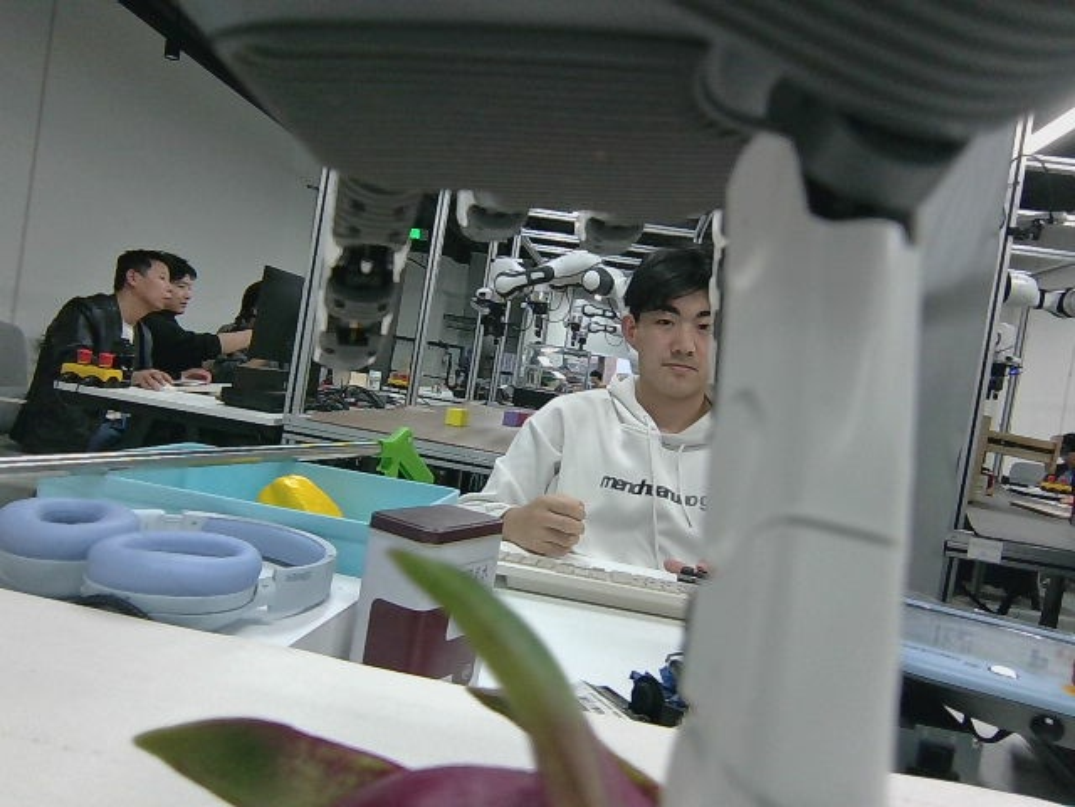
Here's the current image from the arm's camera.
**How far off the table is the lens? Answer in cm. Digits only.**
15.3

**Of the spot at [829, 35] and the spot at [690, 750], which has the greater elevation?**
spot at [829, 35]

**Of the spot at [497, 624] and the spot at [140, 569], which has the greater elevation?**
spot at [497, 624]

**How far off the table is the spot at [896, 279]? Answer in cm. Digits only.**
16.8

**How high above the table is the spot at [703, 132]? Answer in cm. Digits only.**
18.6

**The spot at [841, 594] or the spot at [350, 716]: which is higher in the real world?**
spot at [841, 594]

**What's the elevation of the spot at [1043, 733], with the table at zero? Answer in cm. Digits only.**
0.0

